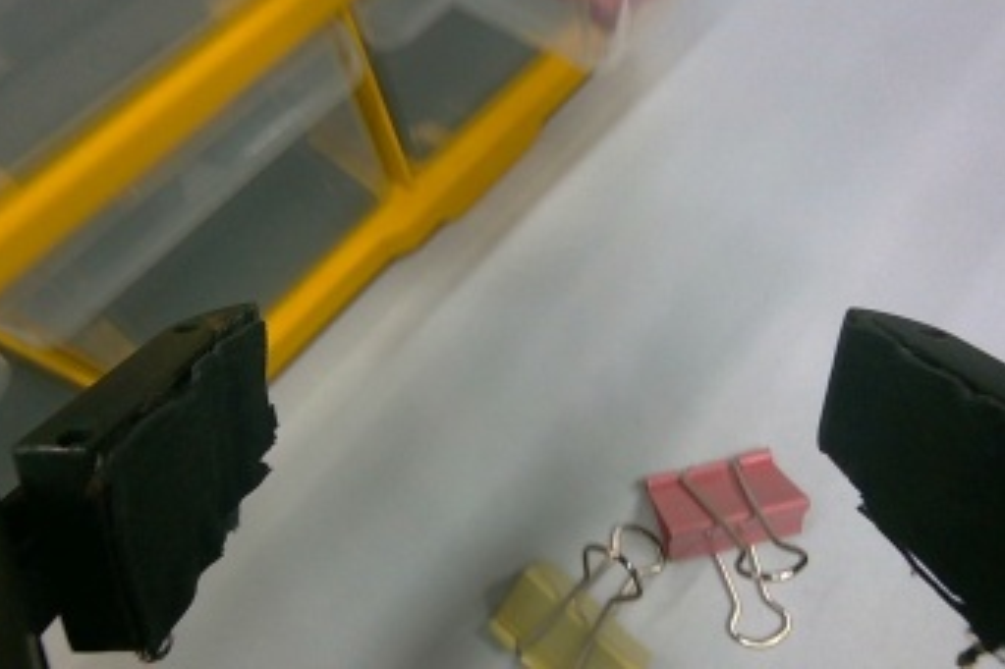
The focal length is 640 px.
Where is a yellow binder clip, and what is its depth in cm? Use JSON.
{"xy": [561, 632], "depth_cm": 18.1}
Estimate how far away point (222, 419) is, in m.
0.081
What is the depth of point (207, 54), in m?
0.155
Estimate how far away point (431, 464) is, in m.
0.225
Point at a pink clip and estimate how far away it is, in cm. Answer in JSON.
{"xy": [697, 537], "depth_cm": 19.1}
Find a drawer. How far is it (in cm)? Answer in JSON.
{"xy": [237, 216], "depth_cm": 19.5}
